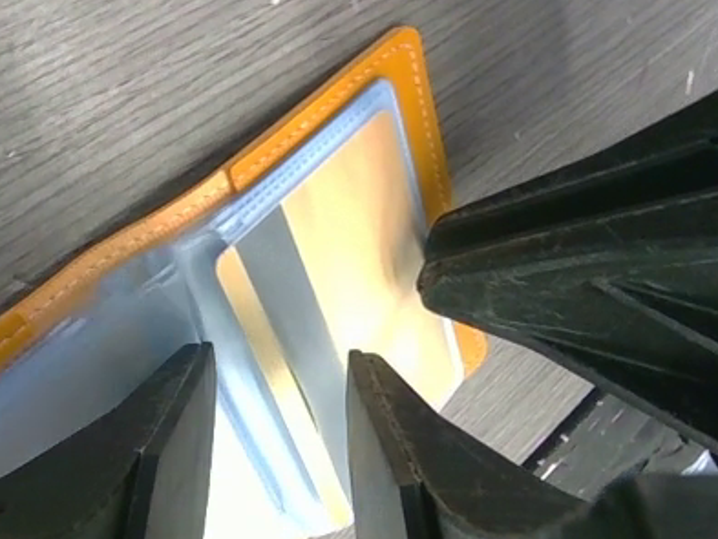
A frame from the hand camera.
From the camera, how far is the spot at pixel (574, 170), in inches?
approximately 6.9 inches

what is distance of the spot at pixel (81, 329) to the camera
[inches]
approximately 5.3 inches

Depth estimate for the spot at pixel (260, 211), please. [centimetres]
approximately 15.2 centimetres

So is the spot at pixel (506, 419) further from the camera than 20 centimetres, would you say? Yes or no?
yes

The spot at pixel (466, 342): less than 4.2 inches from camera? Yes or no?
no

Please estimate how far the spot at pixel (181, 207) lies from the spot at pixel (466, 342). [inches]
approximately 4.1 inches

